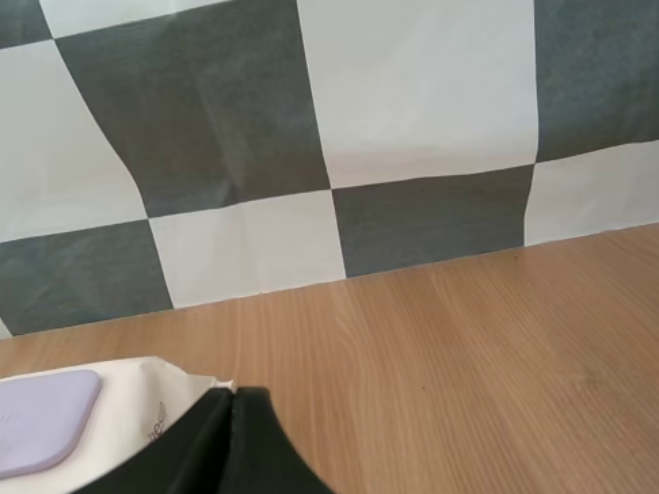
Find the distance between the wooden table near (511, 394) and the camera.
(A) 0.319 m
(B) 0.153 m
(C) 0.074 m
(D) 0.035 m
A
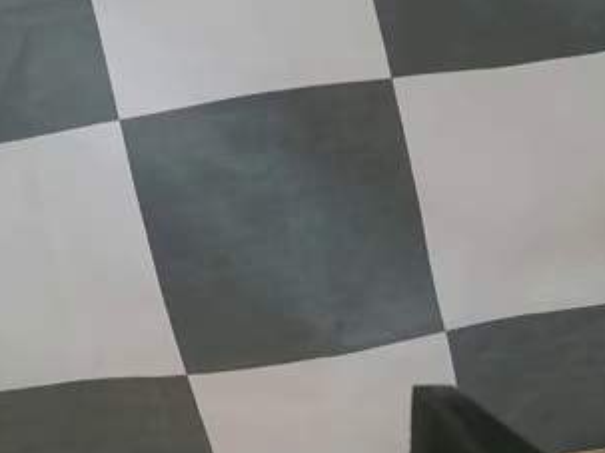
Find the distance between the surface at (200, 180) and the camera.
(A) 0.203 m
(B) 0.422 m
B
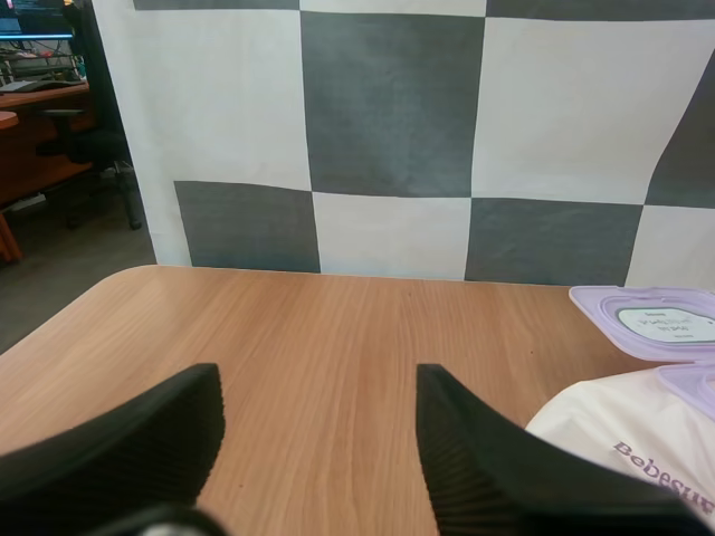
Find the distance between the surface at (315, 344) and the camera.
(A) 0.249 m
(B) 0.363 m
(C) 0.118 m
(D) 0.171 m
B
